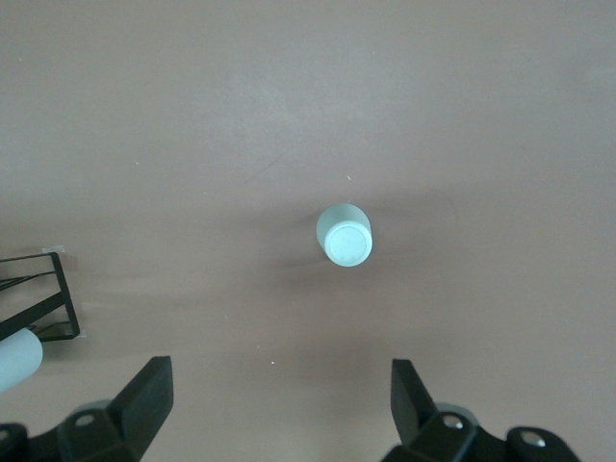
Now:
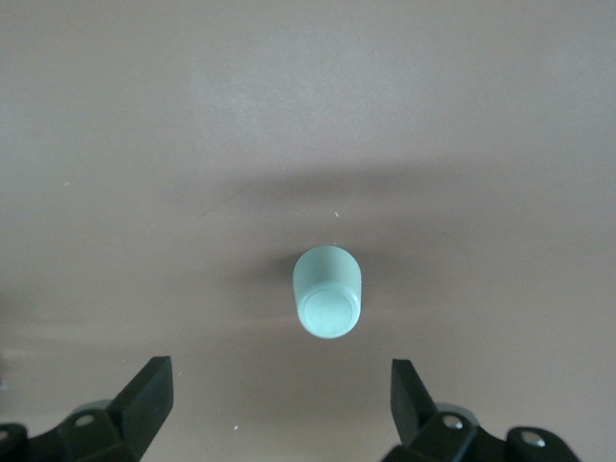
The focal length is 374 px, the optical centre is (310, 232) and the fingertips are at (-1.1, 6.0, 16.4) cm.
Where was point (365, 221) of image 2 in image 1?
[371, 182]
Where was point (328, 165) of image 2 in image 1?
[341, 139]
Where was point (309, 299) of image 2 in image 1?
[332, 235]
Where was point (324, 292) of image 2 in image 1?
[344, 229]
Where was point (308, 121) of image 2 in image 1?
[324, 106]
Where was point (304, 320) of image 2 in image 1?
[329, 252]
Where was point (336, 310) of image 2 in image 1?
[353, 243]
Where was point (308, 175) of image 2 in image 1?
[326, 148]
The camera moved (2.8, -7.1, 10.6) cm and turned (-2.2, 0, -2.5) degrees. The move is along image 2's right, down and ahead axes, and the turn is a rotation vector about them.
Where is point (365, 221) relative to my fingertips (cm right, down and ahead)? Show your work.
Same point in image 1: (371, 182)
Lens distortion: small
Corrected for the turn = (371, 182) rotated by (2.2, 0, 2.5) degrees = (374, 170)
Shift in y = 170 - 221 = -51 px
Pixels from centre = 170 - 232 = -62 px
Depth = (focal length × move down - pixels from centre × move ahead) / shift = (374 × (-7.1) - (-62) × 10.6) / (-51) = (-2655.4 - (-657.2)) / (-51) = -1998.2 / (-51) = 39.2 cm
Right of the camera = (x - centre x) × depth / focal length = (365 - 310) × 39.2 / 374 = 5.8 cm
Down from the camera = (y - centre y) × depth / focal length = (221 - 232) × 39.2 / 374 = -1.2 cm
From the fingertips = (right, down, depth) - fingertips = (5.8, -1.2, 39.2) - (-1.1, 6.0, 16.4) = (6.9, -7.2, 22.8) cm
Would the fingertips close on that exact spot? no
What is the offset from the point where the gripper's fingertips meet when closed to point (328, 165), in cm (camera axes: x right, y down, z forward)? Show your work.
Same point in image 1: (341, 139)
Lens distortion: small
Corrected for the turn = (341, 139) rotated by (2.2, 0, 2.5) degrees = (346, 125)
Shift in y = 125 - 165 = -40 px
Pixels from centre = 125 - 232 = -107 px
Depth = (focal length × move down - pixels from centre × move ahead) / shift = (374 × (-7.1) - (-107) × 10.6) / (-40) = (-2655.4 - (-1134.2)) / (-40) = -1521.2 / (-40) = 38.0 cm
Right of the camera = (x - centre x) × depth / focal length = (328 - 310) × 38.0 / 374 = 1.8 cm
Down from the camera = (y - centre y) × depth / focal length = (165 - 232) × 38.0 / 374 = -6.8 cm
From the fingertips = (right, down, depth) - fingertips = (1.8, -6.8, 38.0) - (-1.1, 6.0, 16.4) = (2.9, -12.8, 21.6) cm
Would the fingertips close on that exact spot? no
